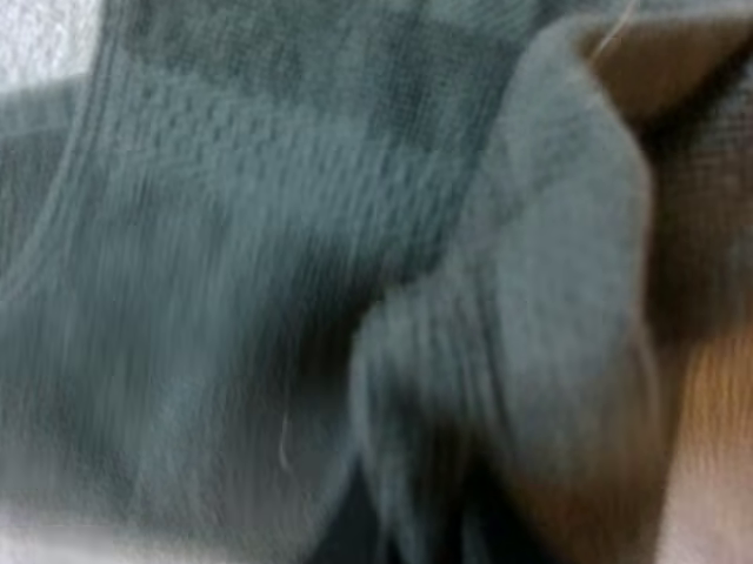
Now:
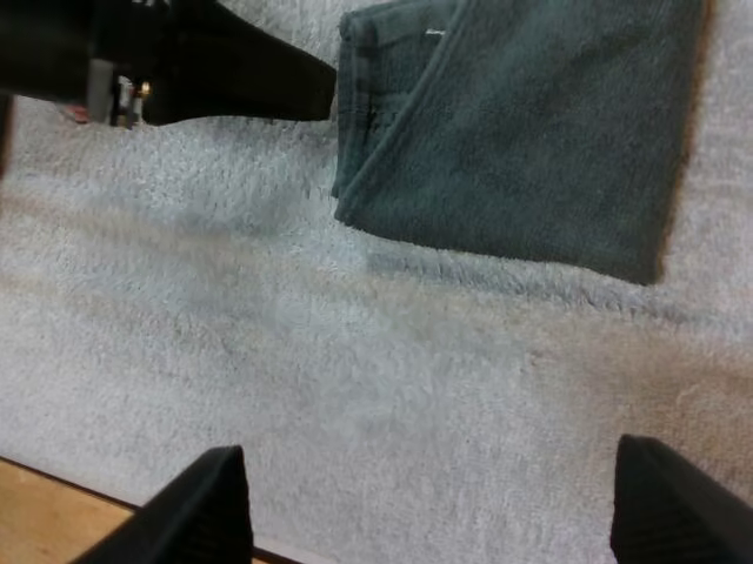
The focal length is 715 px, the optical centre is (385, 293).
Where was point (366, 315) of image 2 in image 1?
out of view
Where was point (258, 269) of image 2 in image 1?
out of view
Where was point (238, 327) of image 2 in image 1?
out of view
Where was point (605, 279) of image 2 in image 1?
out of view
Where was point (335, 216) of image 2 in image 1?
out of view
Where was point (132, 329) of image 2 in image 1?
out of view
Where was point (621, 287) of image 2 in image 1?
out of view
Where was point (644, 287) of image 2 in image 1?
out of view
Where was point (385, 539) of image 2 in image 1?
out of view
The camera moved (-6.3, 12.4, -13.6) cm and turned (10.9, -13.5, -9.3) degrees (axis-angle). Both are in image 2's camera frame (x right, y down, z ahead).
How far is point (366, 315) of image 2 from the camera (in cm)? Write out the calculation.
In image 1: out of view, so can't triangulate
Depth by eye ≈ 35.2 cm
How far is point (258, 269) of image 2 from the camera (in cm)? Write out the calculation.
In image 1: out of view, so can't triangulate
Depth by eye ≈ 38.0 cm
